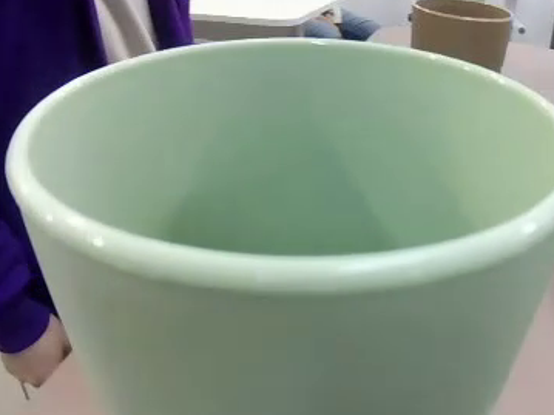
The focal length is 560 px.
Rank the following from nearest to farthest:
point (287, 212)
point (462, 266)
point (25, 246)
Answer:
1. point (462, 266)
2. point (287, 212)
3. point (25, 246)

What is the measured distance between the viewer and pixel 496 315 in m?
0.06

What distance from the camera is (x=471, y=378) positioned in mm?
65

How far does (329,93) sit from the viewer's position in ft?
0.36

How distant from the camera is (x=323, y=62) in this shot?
0.358ft

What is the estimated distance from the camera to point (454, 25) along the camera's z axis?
1.319 ft

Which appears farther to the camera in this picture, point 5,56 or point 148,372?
point 5,56

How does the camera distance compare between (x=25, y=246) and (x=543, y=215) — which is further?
(x=25, y=246)

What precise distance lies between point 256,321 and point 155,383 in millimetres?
18

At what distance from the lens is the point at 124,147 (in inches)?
3.88

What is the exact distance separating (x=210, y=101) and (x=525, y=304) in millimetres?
70

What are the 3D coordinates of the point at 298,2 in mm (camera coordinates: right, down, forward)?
(47, -472, 1230)

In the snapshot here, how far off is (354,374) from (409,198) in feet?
0.20

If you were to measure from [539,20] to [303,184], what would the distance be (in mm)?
2780

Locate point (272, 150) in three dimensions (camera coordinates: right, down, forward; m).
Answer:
(-0.001, -0.012, 0.116)

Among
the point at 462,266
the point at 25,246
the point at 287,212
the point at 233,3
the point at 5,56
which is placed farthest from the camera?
the point at 233,3

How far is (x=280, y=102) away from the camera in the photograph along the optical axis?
11.2 cm

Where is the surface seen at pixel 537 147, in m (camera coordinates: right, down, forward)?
(0.040, -0.009, 0.080)

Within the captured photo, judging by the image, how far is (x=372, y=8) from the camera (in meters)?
3.07

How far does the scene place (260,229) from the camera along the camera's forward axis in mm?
122

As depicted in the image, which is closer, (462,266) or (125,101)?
(462,266)
